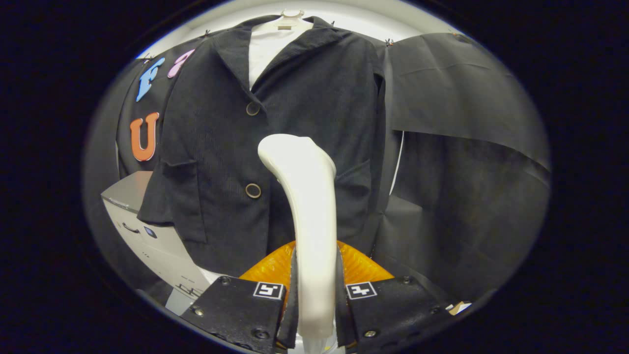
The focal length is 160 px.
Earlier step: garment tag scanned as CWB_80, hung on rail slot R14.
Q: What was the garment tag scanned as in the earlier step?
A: CWB_80
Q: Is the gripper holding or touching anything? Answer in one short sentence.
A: It is holding a smooth, curved white object with a rounded end.
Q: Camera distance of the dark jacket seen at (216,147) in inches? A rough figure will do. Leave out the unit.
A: 7
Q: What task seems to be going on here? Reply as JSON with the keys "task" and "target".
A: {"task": "using a held tool on a hanging garment, possibly to steam or brush it", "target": "dark jacket"}
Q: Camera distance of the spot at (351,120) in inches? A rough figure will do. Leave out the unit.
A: 9
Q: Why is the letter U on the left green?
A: It isn't green; the U is orange.
